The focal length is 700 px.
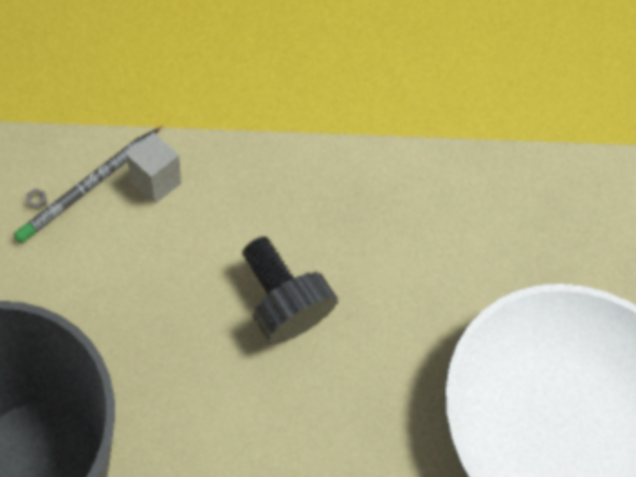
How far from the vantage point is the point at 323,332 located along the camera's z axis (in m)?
0.340

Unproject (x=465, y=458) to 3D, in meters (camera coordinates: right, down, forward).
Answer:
(0.061, 0.091, 0.292)

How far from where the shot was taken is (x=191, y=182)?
1.217 feet

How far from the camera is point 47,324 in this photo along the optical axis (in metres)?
0.245

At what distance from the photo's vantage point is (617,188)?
405 mm

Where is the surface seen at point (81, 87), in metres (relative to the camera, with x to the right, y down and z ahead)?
(-0.425, -0.271, 1.233)

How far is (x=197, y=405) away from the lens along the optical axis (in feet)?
1.032

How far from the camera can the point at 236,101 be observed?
1.260 meters

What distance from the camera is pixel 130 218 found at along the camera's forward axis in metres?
0.356

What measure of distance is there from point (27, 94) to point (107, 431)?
3.699ft

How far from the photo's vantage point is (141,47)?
1293mm
